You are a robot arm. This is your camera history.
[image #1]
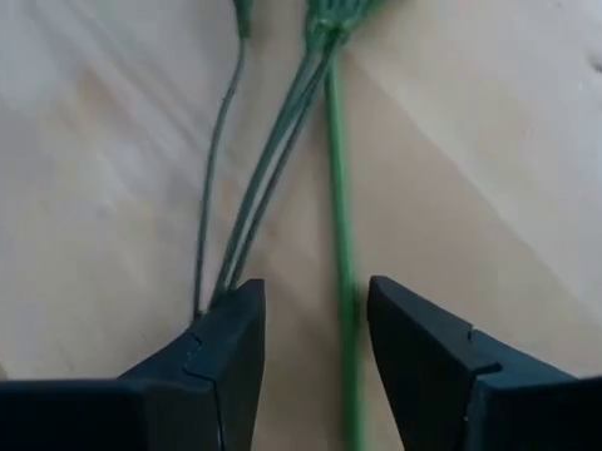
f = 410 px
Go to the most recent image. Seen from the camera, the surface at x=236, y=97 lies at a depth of 11.1 centimetres.
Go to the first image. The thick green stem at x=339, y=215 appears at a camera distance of 10.5 centimetres.
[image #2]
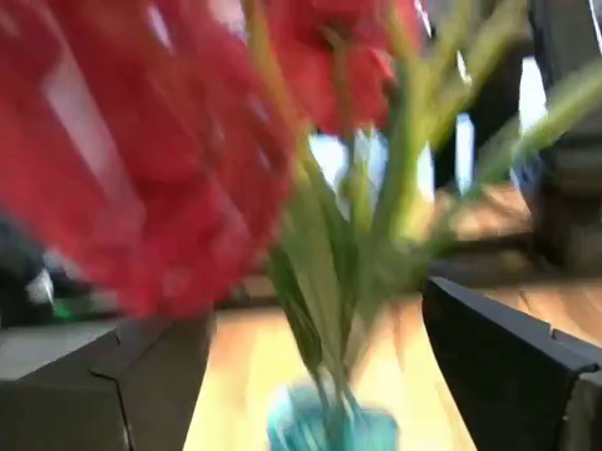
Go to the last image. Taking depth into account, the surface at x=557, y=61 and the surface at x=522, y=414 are 36.8 centimetres apart.
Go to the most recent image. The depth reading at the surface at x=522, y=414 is 7.0 centimetres.
